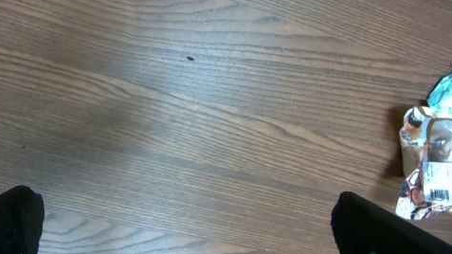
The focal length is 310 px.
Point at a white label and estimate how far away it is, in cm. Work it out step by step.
Pixel: (445, 176)
Edge pixels: (445, 204), (447, 163)
Size in pixels = √((447 - 445)² + (204 - 163)²) = 41 px
Real size ≈ 4.7 cm
Distance = focal length · real size / size in pixels = 310 · 4.7 / 41 = 35.5 cm
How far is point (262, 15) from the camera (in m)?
0.36
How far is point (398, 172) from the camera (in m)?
0.41
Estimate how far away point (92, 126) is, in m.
0.34
